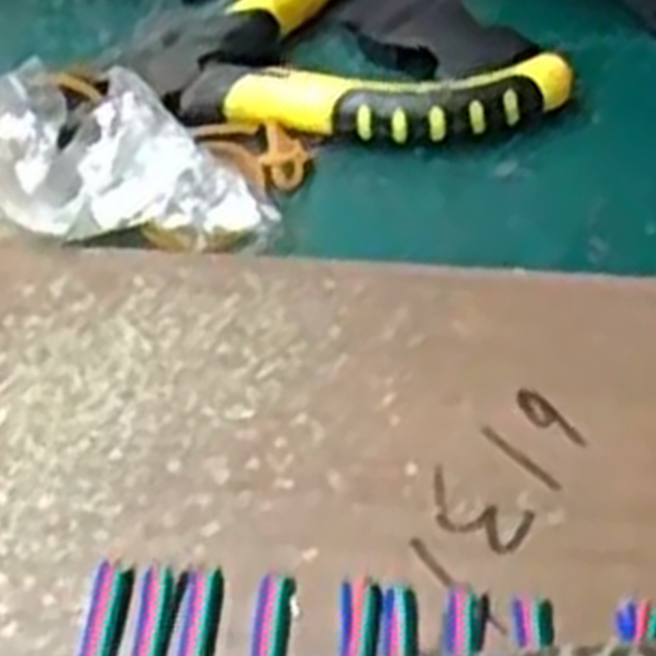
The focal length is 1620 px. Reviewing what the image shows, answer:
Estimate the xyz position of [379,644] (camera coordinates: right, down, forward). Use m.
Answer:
(0.010, 0.059, 0.308)

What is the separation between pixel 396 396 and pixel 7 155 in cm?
10.6

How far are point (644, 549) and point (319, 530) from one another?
6.4 cm

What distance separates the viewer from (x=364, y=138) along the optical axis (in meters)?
0.402

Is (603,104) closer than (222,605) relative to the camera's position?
No

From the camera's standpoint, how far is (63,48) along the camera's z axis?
0.440 meters

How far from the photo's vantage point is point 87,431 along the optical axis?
13.54 inches

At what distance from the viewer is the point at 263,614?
12.27 inches

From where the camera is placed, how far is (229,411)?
1.130ft

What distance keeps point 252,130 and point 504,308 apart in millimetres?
86

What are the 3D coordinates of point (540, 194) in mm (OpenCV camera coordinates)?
(52, -33, 394)

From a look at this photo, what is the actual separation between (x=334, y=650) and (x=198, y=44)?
0.591 ft

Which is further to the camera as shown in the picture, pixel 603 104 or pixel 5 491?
pixel 603 104

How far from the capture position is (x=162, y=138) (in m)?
0.387

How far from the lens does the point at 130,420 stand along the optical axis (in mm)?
345

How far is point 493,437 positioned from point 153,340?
0.079 m

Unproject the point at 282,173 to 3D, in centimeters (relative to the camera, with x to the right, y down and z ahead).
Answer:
(-1.1, -3.8, 39.7)

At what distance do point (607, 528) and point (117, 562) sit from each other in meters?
0.097

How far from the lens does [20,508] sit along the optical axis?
33.3 cm

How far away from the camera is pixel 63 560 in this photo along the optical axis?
0.325m
